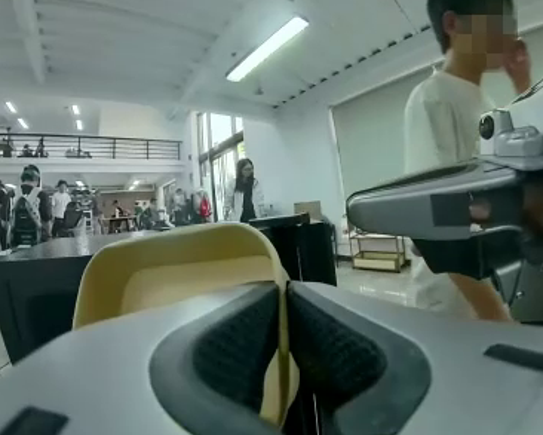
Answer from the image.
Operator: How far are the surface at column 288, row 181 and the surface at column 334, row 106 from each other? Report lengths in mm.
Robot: Approximately 1733 millimeters.
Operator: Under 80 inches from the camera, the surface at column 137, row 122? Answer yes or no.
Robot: No.
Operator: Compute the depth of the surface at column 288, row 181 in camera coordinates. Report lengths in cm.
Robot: Approximately 446.4 centimeters.
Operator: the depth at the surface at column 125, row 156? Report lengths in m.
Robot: Approximately 4.561 meters.
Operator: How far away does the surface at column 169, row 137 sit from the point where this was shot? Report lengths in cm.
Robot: Approximately 499.0 centimeters.
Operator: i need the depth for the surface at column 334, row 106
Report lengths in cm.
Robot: Approximately 347.1 centimeters.
